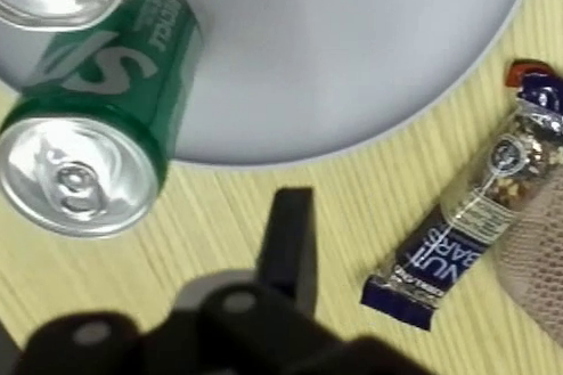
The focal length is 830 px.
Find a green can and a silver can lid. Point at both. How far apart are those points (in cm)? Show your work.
Green can: pixel (89, 127), depth ≈ 26.8 cm
Silver can lid: pixel (74, 169), depth ≈ 27.7 cm
Gap across the image ≈ 1.6 cm
Depth gap = 27.7 - 26.8 = 0.9 cm
Distance = sqrt(gap across the image^2 + depth gap^2) = sqrt(1.6^2 + 0.9^2) = 1.8 cm
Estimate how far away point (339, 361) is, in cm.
9.4
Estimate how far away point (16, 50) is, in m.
0.361
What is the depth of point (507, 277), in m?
0.417
